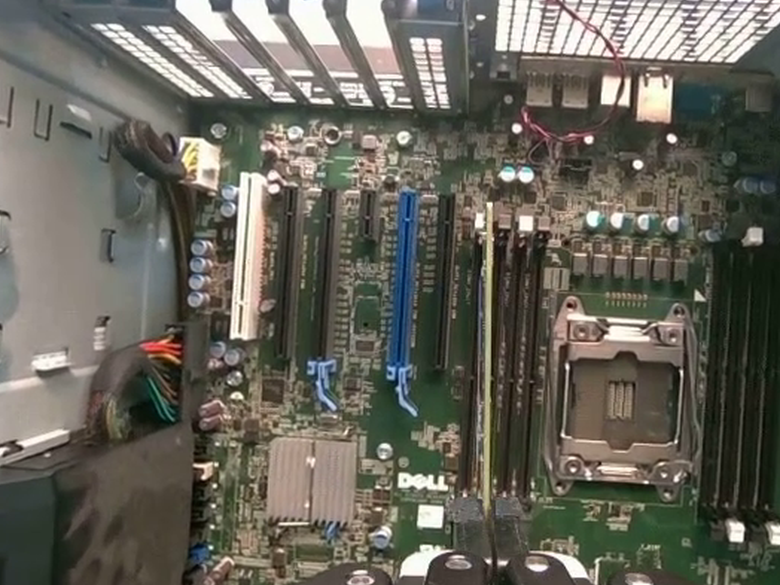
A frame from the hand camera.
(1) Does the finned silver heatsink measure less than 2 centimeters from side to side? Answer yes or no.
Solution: no
